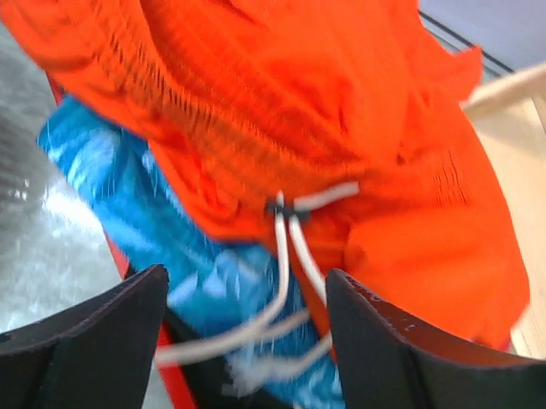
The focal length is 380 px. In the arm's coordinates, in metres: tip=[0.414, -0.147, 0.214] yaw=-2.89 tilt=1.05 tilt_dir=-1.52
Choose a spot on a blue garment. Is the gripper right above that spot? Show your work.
Blue garment: at (222, 283)
Spot straight below the gripper: (211, 276)
Offset right in the image ≈ 0.006 m
Offset up in the image ≈ -0.004 m
Image right, in the arm's axes = (cos(yaw), sin(yaw)) = (cos(-2.89), sin(-2.89)) = (-0.969, -0.249)
Image up, in the arm's axes = (-sin(yaw), cos(yaw)) = (0.249, -0.969)
Move = offset right × image right + offset up × image up = 0.006 × (-0.969, -0.249) + (-0.004) × (0.249, -0.969) = (-0.007, 0.002) m
New position = tip + move = (0.414, -0.147) + (-0.007, 0.002) = (0.407, -0.145) m
Distance to move = √((-0.007)² + 0.002²) = 0.007 m
Lined up (within 0.02 m)? 0.007 < 0.02, so yes
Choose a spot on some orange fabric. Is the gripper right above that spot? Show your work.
Orange fabric: at (257, 99)
Spot straight below the gripper: (211, 276)
Offset right in the image ≈ 0.020 m
Offset up in the image ≈ 0.103 m
Image right, in the arm's axes = (cos(yaw), sin(yaw)) = (cos(-2.89), sin(-2.89)) = (-0.969, -0.249)
Image up, in the arm's axes = (-sin(yaw), cos(yaw)) = (0.249, -0.969)
Move = offset right × image right + offset up × image up = 0.020 × (-0.969, -0.249) + 0.103 × (0.249, -0.969) = (0.006, -0.105) m
New position = tip + move = (0.414, -0.147) + (0.006, -0.105) = (0.420, -0.252) m
Distance to move = √(0.006² + (-0.105)²) = 0.105 m
Lined up (within 0.02 m)? 0.105 ≥ 0.02, so no
